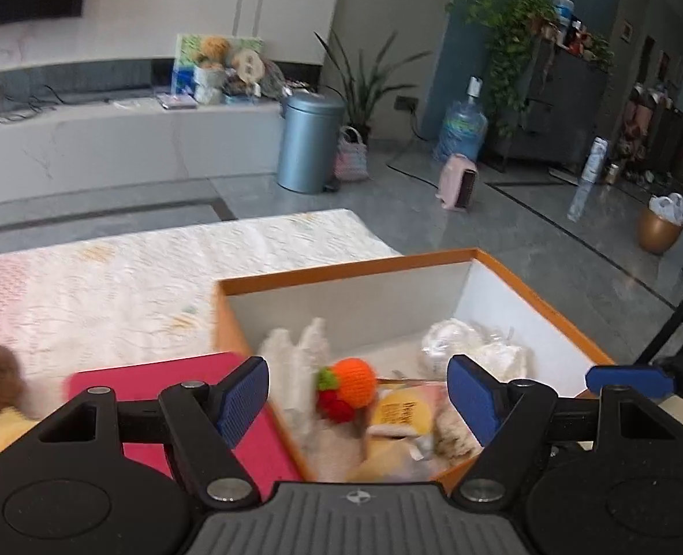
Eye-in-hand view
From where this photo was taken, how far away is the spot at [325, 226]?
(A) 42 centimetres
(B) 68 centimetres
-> (B) 68 centimetres
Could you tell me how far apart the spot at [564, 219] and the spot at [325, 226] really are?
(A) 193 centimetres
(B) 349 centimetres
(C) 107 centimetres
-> (A) 193 centimetres
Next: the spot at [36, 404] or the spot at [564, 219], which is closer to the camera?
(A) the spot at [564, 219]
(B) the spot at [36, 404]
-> (B) the spot at [36, 404]
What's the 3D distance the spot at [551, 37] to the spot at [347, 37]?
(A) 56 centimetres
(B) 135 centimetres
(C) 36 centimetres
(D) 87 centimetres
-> (B) 135 centimetres
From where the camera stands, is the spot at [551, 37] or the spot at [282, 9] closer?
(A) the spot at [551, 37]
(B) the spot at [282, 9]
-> (B) the spot at [282, 9]
